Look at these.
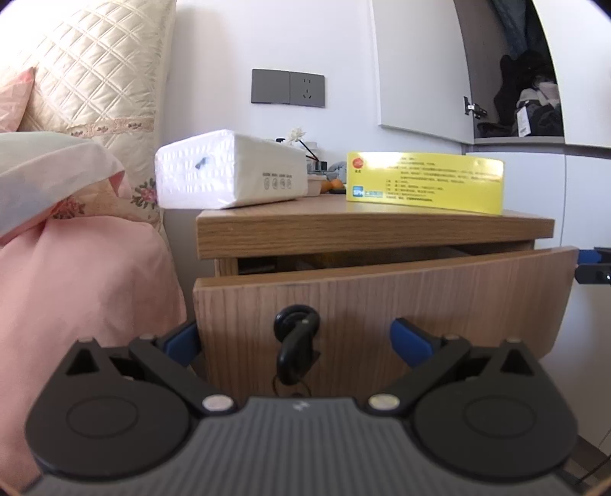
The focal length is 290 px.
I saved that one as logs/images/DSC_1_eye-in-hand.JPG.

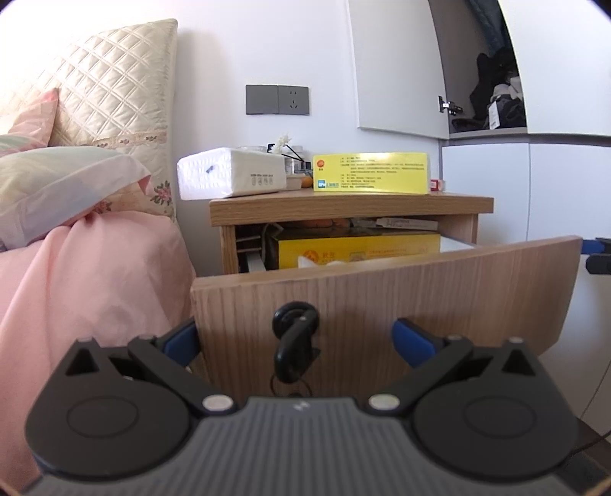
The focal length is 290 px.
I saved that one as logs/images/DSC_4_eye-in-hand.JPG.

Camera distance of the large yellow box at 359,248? 14.0 in
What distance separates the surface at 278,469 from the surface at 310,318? 3.1 in
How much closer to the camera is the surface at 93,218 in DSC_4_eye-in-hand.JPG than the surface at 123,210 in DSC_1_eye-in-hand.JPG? 4.8 in
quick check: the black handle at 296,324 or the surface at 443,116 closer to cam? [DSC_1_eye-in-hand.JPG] the black handle at 296,324
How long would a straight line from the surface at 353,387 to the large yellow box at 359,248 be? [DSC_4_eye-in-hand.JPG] 9.3 in
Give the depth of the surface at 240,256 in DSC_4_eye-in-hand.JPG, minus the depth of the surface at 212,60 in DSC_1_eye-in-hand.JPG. -6.1 in
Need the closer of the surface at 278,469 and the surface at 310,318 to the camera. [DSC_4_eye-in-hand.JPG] the surface at 278,469
